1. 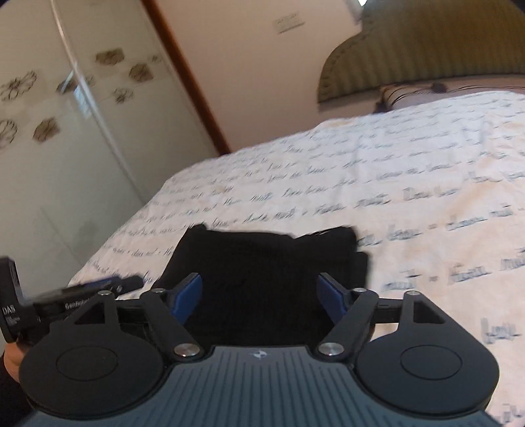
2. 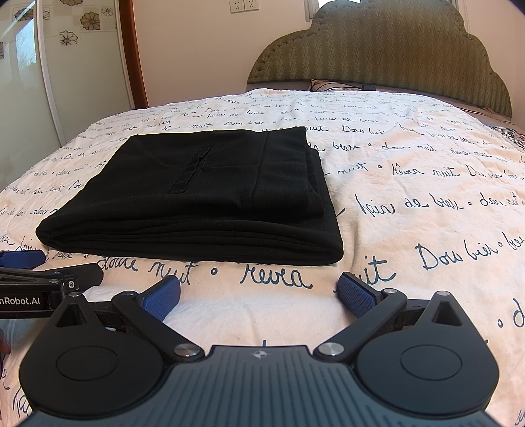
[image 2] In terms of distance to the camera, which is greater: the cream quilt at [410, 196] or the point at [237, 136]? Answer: The farther one is the point at [237, 136].
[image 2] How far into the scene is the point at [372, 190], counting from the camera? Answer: Around 20.7 cm.
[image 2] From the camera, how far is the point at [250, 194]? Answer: That's 17.7 cm.
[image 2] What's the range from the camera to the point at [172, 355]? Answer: Close to 5.5 cm.
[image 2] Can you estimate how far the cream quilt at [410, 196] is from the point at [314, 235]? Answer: It comes to 11.8 cm.
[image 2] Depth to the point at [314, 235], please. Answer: It's 15.1 cm away.
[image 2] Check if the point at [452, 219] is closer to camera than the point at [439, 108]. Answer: Yes.
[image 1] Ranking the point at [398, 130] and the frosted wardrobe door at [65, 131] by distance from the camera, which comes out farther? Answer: The frosted wardrobe door at [65, 131] lies farther out.
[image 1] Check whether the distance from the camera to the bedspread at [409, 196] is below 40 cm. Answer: Yes.
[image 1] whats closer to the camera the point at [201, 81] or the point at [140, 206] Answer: It looks like the point at [140, 206] is nearer.
